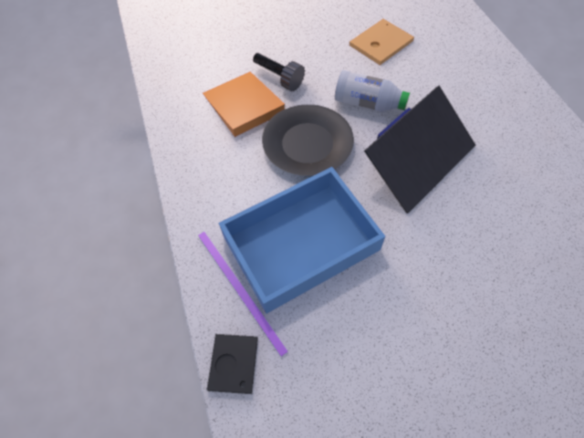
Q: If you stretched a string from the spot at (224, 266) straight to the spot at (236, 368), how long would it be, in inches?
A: 5
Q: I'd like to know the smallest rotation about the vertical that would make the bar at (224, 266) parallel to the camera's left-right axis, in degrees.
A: 54
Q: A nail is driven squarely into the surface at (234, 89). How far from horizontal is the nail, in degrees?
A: 80
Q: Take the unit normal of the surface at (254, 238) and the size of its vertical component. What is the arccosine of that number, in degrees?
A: 0
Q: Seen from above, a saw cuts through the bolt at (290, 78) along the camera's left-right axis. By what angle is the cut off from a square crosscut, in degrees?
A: 50
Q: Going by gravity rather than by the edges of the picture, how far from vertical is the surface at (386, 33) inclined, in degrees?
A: 90
